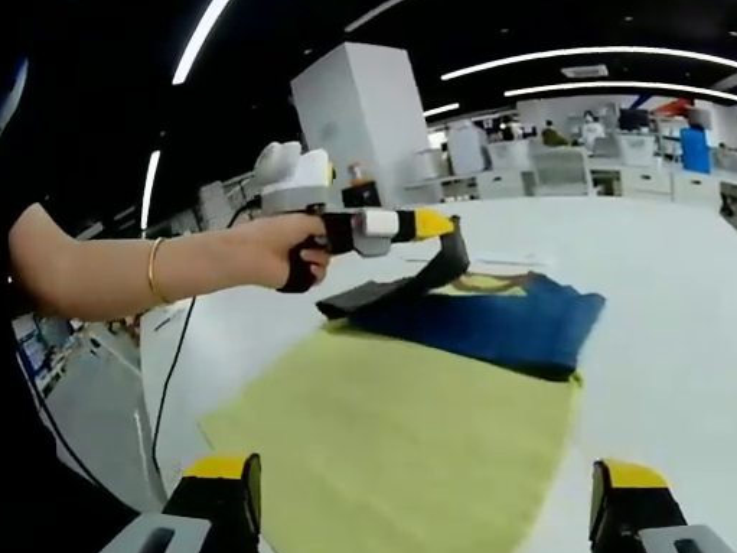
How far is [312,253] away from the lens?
270 mm

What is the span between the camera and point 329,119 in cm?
285.8

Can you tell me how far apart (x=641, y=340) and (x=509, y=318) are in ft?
0.485

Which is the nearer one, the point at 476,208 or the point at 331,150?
the point at 476,208

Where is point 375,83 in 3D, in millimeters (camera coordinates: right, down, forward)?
(-13, -1926, 2608)

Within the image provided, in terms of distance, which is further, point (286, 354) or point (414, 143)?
point (414, 143)

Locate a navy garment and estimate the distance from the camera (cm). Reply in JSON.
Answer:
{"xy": [495, 321], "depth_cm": 31.2}

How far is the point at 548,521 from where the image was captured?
10.7 cm

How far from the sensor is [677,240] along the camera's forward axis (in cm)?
35.2

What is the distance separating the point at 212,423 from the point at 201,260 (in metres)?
0.207

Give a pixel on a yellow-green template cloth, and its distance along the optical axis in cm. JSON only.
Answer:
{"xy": [390, 454], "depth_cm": 19.9}

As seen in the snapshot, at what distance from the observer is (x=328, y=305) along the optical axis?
18.49 inches

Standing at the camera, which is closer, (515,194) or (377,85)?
(515,194)

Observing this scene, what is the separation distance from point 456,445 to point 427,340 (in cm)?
14.3

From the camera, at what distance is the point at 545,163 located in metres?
1.816

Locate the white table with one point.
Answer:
[720, 337]

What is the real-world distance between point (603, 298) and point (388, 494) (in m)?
0.313

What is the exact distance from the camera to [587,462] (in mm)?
130

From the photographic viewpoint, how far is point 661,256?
326 mm

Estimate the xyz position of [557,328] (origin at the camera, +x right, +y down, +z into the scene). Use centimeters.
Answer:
(18.6, 4.8, 25.9)
